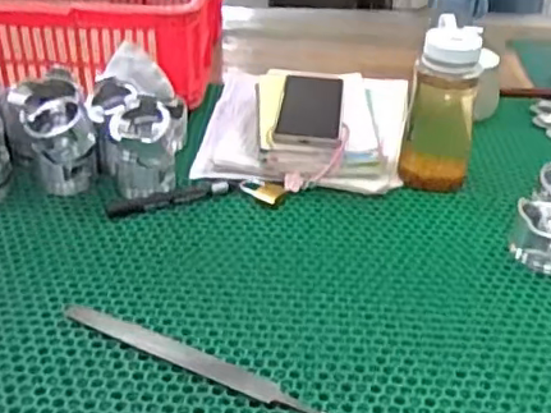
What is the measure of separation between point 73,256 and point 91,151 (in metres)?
0.131

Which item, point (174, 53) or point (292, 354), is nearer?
point (292, 354)

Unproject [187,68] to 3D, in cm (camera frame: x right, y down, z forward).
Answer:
(-11.0, -17.6, 89.6)

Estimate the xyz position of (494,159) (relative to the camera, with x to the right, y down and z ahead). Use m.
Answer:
(0.272, -0.059, 0.870)

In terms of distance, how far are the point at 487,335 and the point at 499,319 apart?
2.7cm

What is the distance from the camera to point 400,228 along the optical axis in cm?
74.8

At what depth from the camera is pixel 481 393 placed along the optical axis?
0.562 metres

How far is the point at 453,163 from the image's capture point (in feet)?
2.663

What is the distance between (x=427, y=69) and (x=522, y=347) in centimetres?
31.0

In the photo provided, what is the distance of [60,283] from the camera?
662 mm

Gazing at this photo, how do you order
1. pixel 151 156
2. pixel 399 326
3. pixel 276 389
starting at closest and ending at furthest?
pixel 276 389
pixel 399 326
pixel 151 156

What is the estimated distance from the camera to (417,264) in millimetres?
699

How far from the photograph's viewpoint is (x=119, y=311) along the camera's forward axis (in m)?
0.630

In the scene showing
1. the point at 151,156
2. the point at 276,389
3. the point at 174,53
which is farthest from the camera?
the point at 174,53

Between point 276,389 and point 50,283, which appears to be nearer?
point 276,389

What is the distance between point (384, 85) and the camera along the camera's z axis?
954 millimetres

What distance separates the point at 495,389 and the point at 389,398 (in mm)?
86

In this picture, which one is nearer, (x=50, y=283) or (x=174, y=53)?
(x=50, y=283)

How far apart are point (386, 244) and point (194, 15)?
38.4cm

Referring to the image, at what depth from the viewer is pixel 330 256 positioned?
0.703 m

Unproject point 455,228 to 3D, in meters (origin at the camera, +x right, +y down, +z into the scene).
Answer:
(0.192, 0.022, 0.748)

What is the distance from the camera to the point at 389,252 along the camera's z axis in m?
0.711

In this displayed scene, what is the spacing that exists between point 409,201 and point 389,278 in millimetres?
138
